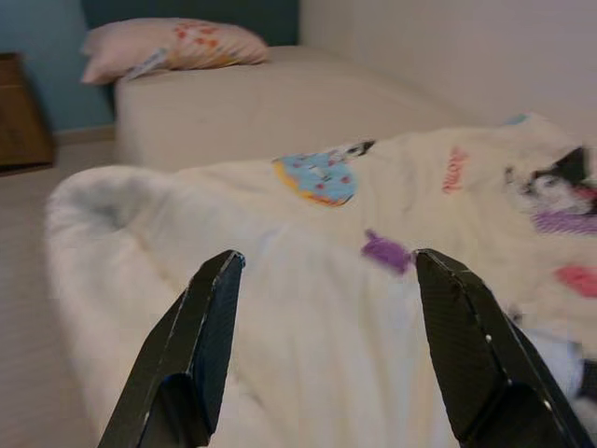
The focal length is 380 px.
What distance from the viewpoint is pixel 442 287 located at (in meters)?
0.093

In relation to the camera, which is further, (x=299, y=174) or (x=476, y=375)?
(x=299, y=174)

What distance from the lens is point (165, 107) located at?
0.909 metres

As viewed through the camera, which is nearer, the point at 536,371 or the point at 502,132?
the point at 536,371

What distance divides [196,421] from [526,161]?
85.3 cm

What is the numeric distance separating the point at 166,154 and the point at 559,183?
76.7 centimetres

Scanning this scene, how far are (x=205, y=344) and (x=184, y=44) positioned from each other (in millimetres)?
1483

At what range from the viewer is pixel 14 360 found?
883 mm

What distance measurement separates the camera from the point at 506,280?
52.5cm

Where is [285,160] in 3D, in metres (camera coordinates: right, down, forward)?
(-0.030, -0.112, 0.680)

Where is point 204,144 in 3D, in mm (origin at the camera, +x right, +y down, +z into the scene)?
(-205, -166, 803)

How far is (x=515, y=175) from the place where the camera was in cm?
73.5

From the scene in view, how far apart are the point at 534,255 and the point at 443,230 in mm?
134

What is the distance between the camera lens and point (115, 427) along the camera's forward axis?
6.1 cm

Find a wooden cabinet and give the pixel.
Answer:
[19,112]

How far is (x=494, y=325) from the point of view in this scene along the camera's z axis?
0.251ft

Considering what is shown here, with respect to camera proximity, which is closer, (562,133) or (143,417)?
(143,417)

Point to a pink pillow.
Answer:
[169, 45]

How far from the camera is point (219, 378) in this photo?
8.5cm
